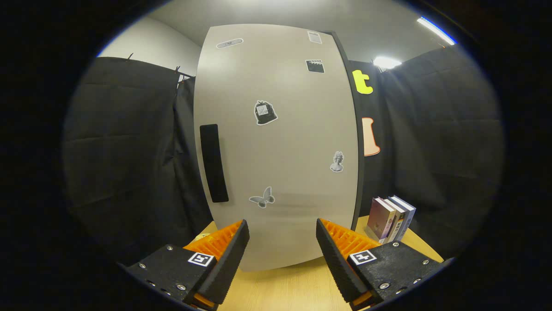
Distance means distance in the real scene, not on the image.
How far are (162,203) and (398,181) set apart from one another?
1701 mm

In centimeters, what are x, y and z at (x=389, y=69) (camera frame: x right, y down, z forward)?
(91.7, -82.7, 77.8)

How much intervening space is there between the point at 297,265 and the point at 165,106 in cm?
140.8

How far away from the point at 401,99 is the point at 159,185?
1.868 metres

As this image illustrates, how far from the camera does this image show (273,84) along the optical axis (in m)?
0.252

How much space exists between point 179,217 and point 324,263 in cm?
100.9

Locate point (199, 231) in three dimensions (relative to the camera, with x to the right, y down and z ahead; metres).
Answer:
(-0.599, 0.661, 0.926)

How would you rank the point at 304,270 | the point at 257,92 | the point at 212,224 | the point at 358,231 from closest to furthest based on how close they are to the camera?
the point at 257,92, the point at 304,270, the point at 358,231, the point at 212,224

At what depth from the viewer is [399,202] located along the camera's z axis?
41.9cm

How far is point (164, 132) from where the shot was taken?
35.28 inches

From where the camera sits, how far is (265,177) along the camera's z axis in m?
0.264

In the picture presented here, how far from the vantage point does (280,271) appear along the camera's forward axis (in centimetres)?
39.1

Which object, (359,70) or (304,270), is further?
(359,70)

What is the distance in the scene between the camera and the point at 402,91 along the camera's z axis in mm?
727

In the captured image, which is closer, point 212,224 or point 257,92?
point 257,92

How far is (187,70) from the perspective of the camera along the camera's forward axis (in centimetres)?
113.9

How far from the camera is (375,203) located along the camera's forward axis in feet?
1.724
